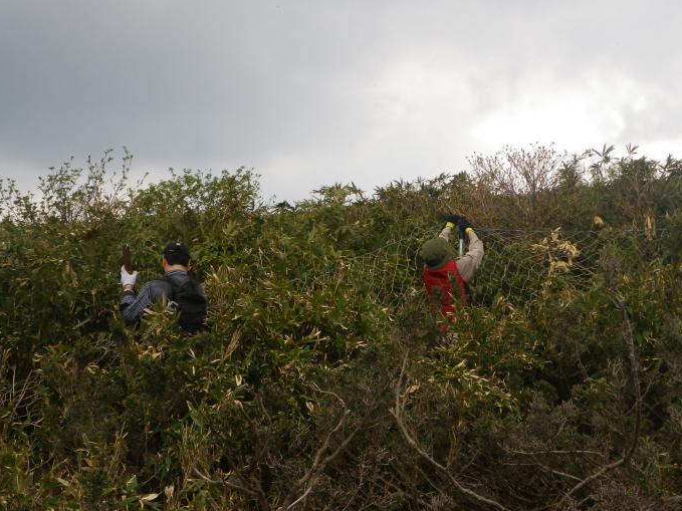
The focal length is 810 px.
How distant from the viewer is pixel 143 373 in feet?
16.0

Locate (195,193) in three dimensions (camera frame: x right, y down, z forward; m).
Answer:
(-1.52, -0.65, 8.49)

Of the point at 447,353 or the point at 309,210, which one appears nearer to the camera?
the point at 447,353

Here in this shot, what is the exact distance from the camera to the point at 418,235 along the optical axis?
7.93 m

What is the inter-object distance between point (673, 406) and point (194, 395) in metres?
2.76

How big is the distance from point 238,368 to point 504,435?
1793mm

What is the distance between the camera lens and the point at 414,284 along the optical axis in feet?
24.2

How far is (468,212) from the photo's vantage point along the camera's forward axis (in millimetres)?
9477

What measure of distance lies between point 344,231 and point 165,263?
254 cm

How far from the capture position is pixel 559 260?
301 inches

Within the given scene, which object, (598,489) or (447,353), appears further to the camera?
(447,353)

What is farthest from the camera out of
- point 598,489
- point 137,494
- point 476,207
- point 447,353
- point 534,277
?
point 476,207

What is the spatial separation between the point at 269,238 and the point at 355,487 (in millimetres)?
3568

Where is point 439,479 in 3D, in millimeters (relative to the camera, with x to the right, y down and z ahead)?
(531, 1208, 4372)

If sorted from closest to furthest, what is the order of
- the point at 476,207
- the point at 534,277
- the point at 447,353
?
the point at 447,353, the point at 534,277, the point at 476,207

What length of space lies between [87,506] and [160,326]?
1941mm

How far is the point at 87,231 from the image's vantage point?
6.41 meters

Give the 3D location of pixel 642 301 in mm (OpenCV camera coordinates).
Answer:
(2296, 353, 6215)

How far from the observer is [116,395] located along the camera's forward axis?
4.85 m

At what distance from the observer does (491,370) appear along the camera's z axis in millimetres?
5563

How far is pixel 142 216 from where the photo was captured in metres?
8.36

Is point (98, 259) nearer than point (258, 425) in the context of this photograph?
No

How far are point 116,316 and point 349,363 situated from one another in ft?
5.70
